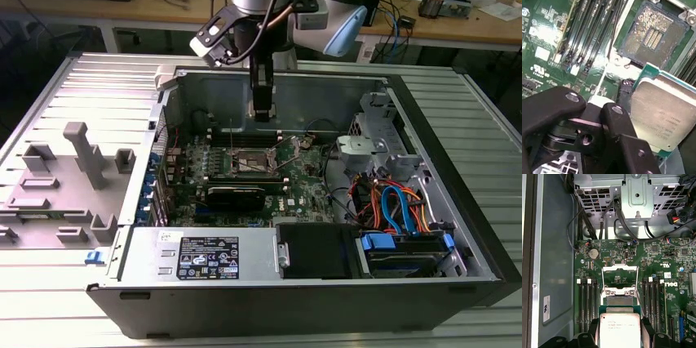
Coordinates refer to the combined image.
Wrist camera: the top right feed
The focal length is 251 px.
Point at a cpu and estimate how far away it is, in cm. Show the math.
Position in the image: (666, 114)
Endpoints: (631, 96), (691, 129)
Apparent span = √((691 - 631)² + (129 - 96)²) = 68 px
True span ≈ 4.2 cm
Depth = focal length × true span / apparent span = 251 × 4.2 / 68 = 15.5 cm
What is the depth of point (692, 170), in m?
0.138
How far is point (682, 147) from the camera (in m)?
0.155
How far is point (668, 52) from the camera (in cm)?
25.8
